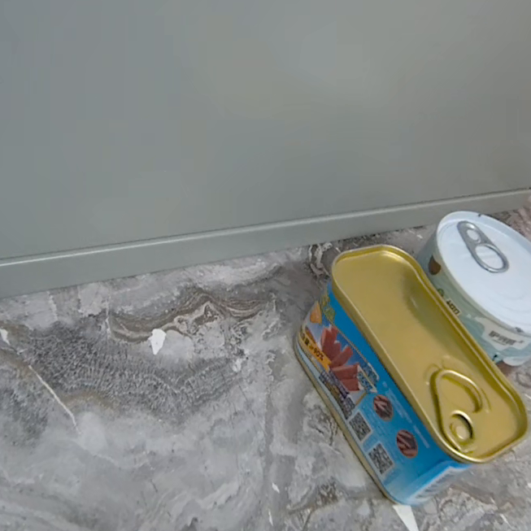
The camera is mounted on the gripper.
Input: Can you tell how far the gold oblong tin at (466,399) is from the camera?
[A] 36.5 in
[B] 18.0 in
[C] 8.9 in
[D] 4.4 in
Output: [C] 8.9 in
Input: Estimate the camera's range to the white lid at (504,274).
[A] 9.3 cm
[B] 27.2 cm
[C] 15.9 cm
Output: [B] 27.2 cm
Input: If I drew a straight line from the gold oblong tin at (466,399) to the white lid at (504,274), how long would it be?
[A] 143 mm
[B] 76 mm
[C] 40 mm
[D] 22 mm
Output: [B] 76 mm
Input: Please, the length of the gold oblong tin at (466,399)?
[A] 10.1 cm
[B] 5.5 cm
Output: [A] 10.1 cm
